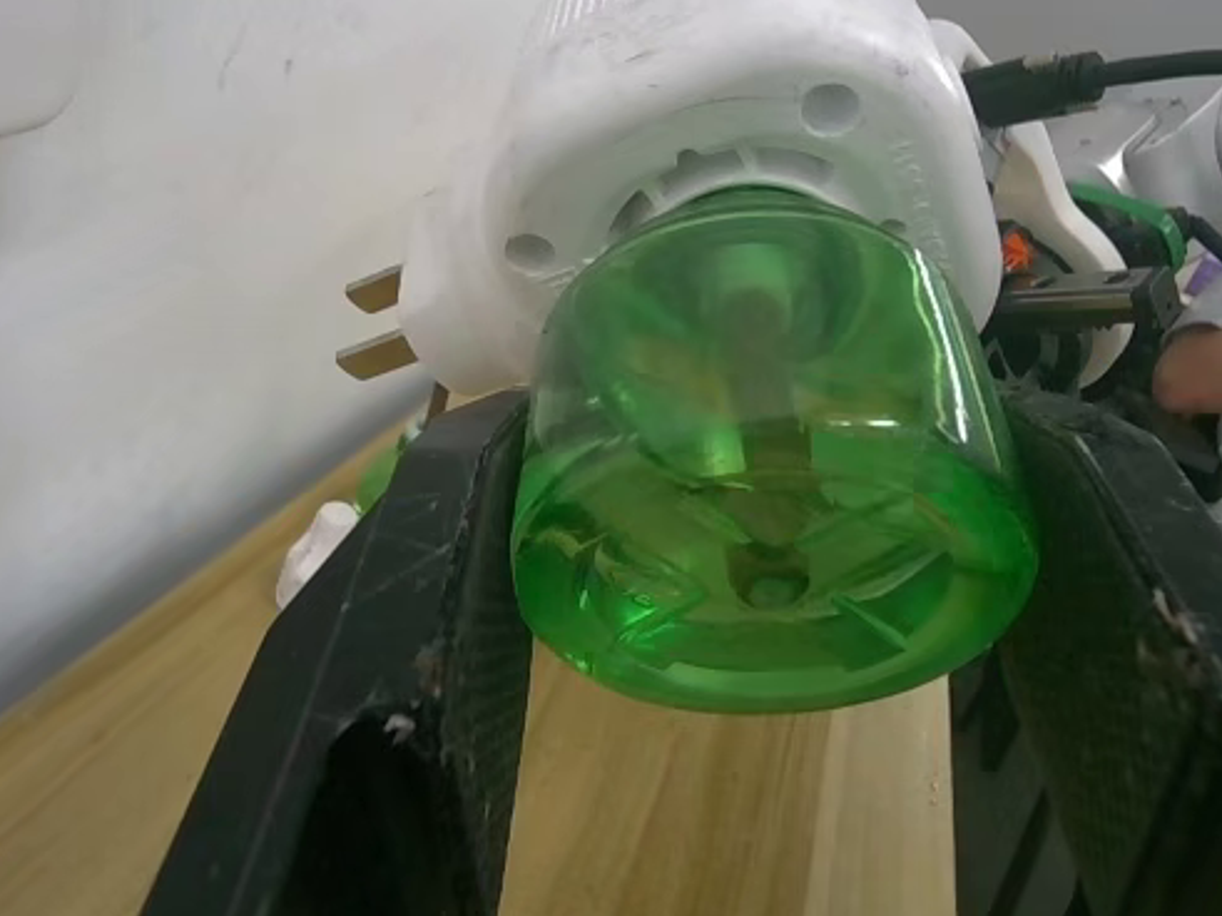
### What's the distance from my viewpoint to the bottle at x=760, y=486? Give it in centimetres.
7

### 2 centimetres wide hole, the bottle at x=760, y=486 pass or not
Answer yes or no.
no

